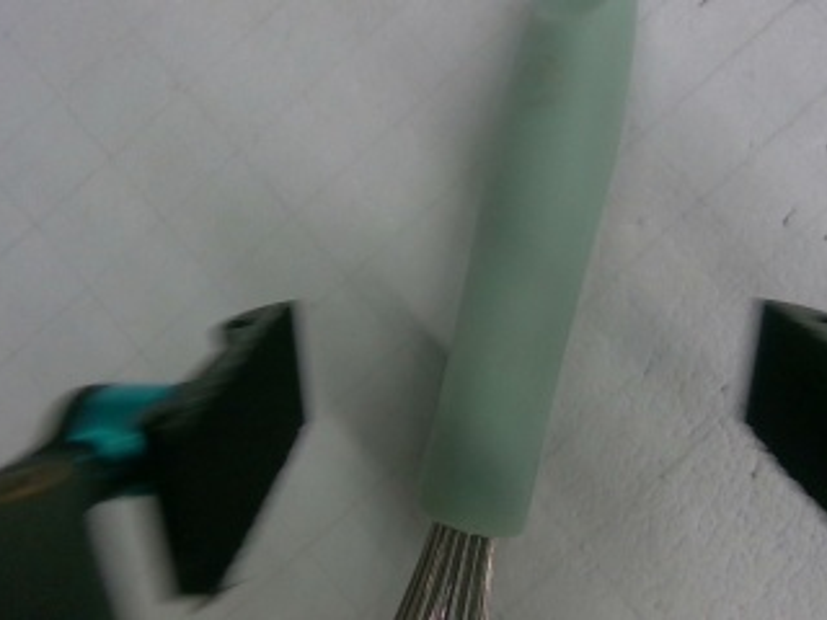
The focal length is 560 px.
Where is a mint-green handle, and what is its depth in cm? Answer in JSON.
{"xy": [567, 107], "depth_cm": 10.2}
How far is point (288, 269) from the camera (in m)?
0.127
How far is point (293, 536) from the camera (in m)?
0.127
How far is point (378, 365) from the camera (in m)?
0.126
